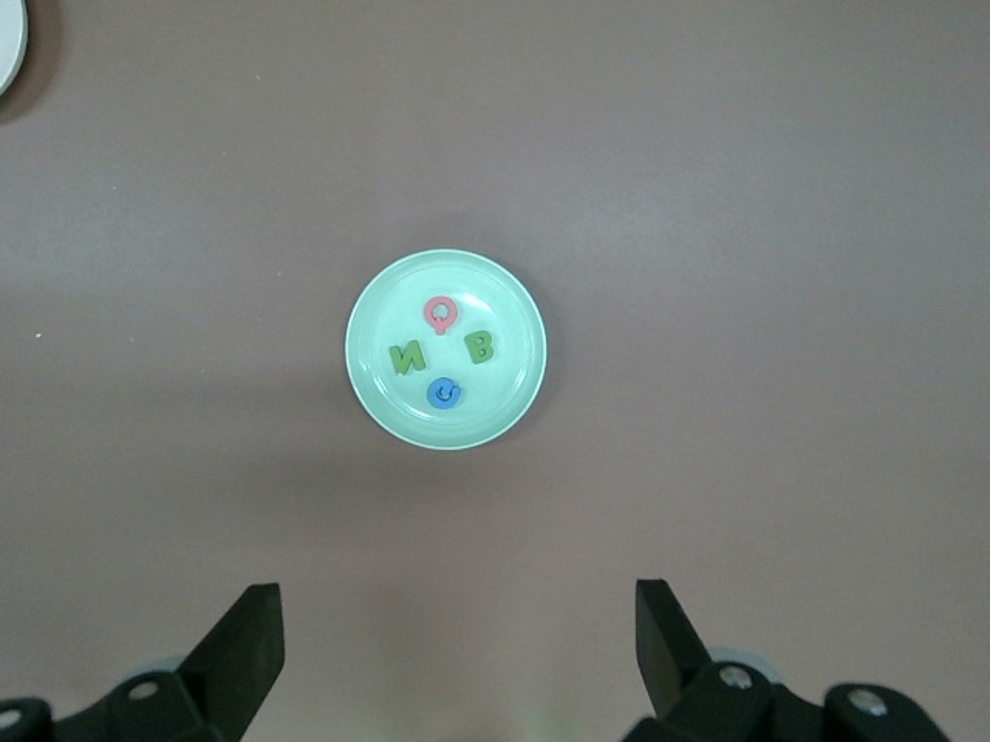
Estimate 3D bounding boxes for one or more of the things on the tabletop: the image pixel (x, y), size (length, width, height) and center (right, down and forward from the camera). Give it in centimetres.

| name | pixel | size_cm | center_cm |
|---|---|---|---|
| turquoise plate | [446, 348] | [19.3, 19.2, 2.1] | [-4.8, -2.1, 60.4] |

